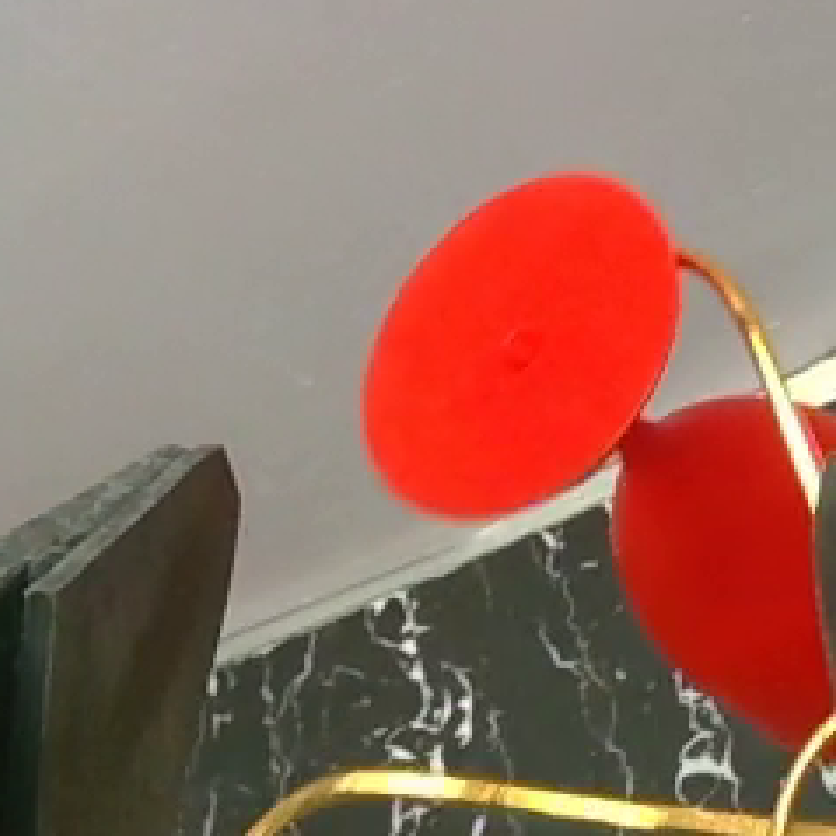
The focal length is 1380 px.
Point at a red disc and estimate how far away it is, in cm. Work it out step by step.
Position in the image: (526, 341)
Opposite edges: (432, 510), (614, 183)
Apparent span = √((614 - 432)² + (510 - 183)²) = 374 px
Actual span ≈ 7.3 cm
Depth = focal length × actual span / apparent span = 1380 × 7.3 / 374 = 26.9 cm
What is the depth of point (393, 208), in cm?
51.7
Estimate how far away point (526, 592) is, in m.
0.631
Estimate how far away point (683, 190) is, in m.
0.542
